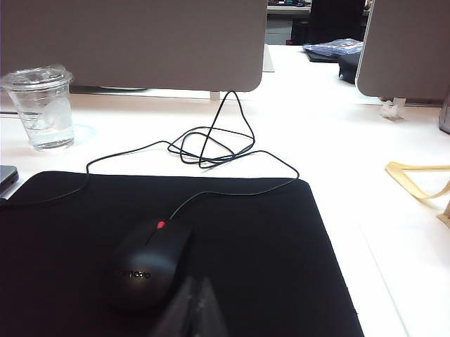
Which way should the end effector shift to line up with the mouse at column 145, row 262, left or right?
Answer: left
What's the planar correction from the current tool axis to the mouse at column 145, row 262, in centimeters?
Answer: left 6.1, down 11.9
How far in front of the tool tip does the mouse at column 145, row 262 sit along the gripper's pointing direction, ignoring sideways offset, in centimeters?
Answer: 11.6
